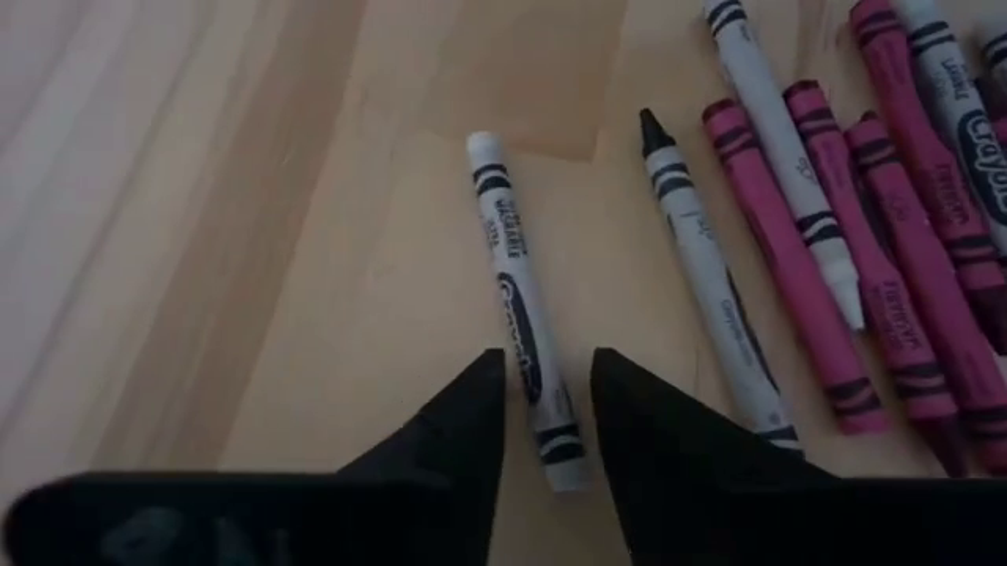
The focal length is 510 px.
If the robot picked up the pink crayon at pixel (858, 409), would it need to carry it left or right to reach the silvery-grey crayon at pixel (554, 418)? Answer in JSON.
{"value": "left"}
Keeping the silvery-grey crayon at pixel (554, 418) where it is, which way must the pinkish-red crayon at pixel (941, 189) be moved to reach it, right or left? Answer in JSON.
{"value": "left"}
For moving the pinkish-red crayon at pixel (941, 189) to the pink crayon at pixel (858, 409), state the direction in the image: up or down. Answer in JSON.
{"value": "down"}
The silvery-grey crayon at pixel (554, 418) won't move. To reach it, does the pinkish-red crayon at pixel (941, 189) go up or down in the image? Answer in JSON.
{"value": "down"}
